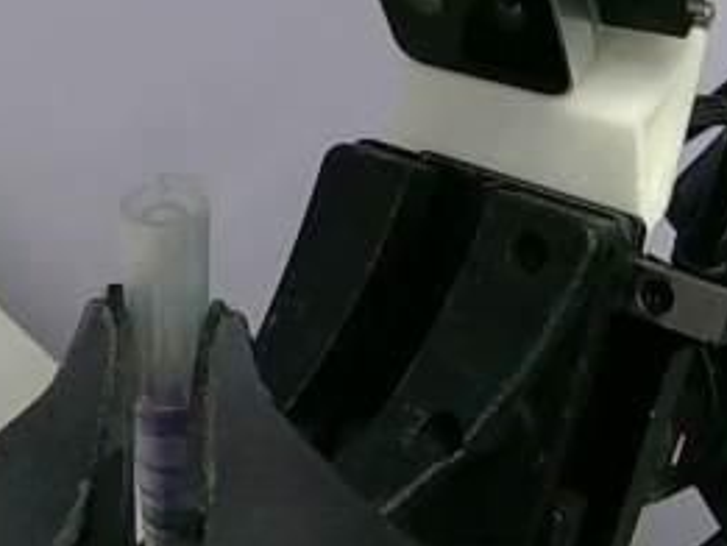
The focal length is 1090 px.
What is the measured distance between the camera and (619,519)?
0.20 meters

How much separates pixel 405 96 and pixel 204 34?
51.3 centimetres

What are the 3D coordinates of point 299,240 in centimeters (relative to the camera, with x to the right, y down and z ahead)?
(-1.3, -0.6, 20.9)

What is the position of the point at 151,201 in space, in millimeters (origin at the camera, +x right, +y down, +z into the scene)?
(-27, -9, 135)

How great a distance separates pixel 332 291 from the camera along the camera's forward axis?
200 millimetres

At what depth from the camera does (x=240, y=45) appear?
2.318 ft

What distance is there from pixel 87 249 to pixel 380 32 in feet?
0.87

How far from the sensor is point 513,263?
0.19 m

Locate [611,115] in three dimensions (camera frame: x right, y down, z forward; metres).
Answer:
(0.044, -0.029, 0.203)

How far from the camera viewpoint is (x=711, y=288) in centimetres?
19.1

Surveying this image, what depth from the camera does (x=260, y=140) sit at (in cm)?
72.4

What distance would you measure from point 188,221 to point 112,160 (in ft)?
2.10

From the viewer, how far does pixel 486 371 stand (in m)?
0.18

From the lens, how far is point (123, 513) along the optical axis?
81 mm

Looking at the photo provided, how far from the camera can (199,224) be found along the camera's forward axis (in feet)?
0.44
